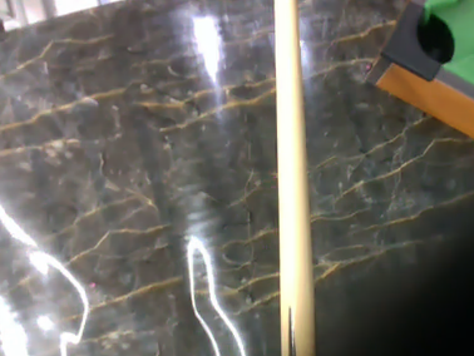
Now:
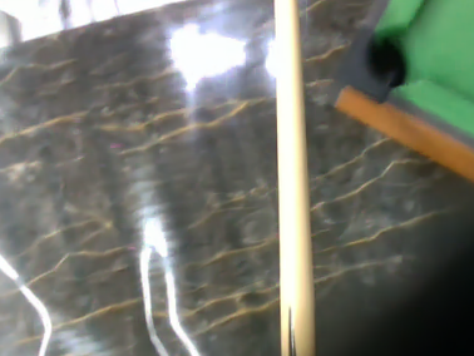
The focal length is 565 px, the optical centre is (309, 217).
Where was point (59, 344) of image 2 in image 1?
[101, 322]
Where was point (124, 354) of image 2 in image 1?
[168, 331]
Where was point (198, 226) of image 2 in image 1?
[239, 204]
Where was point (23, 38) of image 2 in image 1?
[57, 12]
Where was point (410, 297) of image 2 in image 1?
[451, 276]
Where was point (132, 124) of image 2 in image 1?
[172, 101]
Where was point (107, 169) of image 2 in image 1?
[146, 147]
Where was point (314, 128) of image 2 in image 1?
[352, 106]
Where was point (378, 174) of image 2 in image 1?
[419, 153]
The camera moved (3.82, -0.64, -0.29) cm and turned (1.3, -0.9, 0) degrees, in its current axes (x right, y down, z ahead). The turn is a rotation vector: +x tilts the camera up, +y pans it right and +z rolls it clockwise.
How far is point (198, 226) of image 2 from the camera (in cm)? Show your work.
In image 1: (239, 204)
Lens distortion: small
Without the rotation = (239, 204) rotated by (-1.3, 0.9, 0) degrees = (248, 217)
Disparity in x = 248 - 198 = 50 px
Pixels from centre = 248 - 309 = -61 px
Depth = (focal length × move right - pixels from centre × move ahead) / disparity = (565 × 3.82 - (-61) × (-0.29)) / 50 = (2158.3 - 17.69) / 50 = 2140.61 / 50 = 42.8 cm
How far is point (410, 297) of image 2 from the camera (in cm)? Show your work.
In image 1: (451, 276)
Lens distortion: small
Without the rotation = (451, 276) rotated by (-1.3, 0.9, 0) degrees = (461, 289)
Disparity in x = 461 - 410 = 51 px
Pixels from centre = 461 - 309 = 152 px
Depth = (focal length × move right - pixels from centre × move ahead) / disparity = (565 × 3.82 - 152 × (-0.29)) / 51 = (2158.3 - (-44.08)) / 51 = 2202.38 / 51 = 43.2 cm
